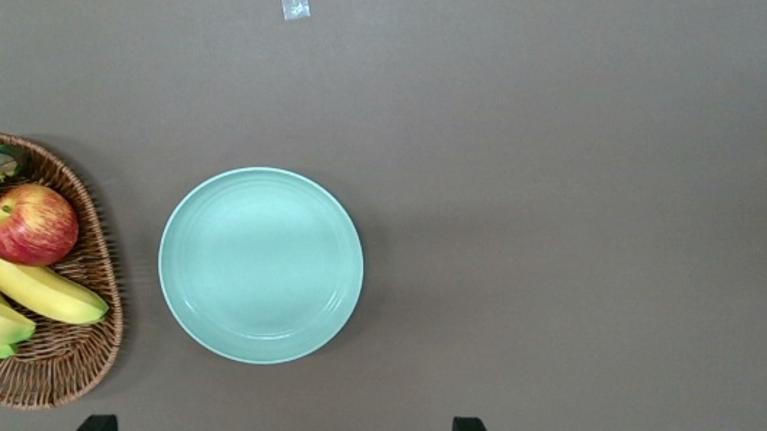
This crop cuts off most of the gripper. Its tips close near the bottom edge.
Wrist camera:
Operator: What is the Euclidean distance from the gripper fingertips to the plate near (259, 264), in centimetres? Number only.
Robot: 40.2
